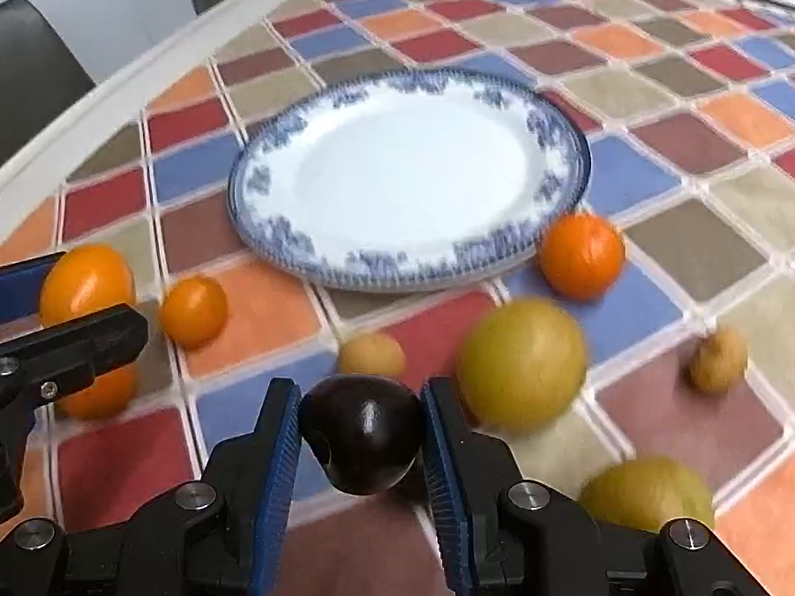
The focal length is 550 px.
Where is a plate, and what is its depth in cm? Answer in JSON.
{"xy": [397, 179], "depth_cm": 32.2}
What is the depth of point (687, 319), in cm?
22.0
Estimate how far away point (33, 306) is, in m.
0.163
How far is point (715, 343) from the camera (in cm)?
18.4
